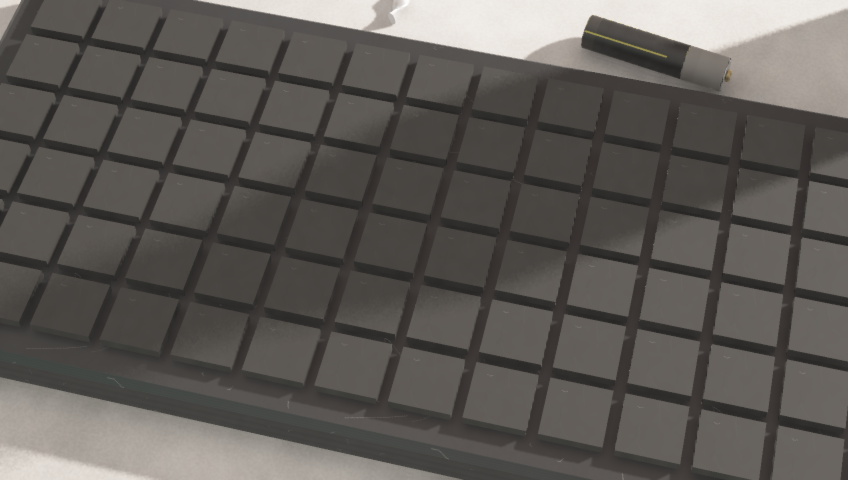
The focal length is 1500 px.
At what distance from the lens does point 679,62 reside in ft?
1.455

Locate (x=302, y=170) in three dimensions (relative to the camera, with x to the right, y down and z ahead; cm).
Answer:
(-3.4, -1.9, 41.5)

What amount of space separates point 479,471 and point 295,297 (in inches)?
2.60

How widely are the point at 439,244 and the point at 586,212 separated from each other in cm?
4.2

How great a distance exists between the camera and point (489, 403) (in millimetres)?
373

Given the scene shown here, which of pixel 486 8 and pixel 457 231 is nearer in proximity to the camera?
pixel 457 231

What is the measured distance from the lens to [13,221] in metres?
0.404

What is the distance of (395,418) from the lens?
0.374m

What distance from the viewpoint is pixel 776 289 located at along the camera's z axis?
15.50 inches

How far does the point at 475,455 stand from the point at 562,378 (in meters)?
0.031

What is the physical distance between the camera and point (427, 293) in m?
0.390

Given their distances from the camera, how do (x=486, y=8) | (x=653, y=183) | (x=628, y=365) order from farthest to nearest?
(x=486, y=8) > (x=653, y=183) > (x=628, y=365)

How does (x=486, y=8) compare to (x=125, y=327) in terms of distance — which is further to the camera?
(x=486, y=8)

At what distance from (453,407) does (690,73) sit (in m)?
0.134

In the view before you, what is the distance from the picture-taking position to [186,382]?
380 millimetres

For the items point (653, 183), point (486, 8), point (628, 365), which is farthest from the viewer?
point (486, 8)

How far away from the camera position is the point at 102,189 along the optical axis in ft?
1.343

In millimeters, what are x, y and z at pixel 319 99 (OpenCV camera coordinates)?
(-30, -40, 426)

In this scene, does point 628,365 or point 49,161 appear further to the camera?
point 49,161

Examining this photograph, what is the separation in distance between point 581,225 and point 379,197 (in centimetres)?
5.5

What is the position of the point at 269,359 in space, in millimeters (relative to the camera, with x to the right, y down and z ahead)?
(-39, 30, 380)

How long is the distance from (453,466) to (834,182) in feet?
0.438

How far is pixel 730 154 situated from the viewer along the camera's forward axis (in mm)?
415
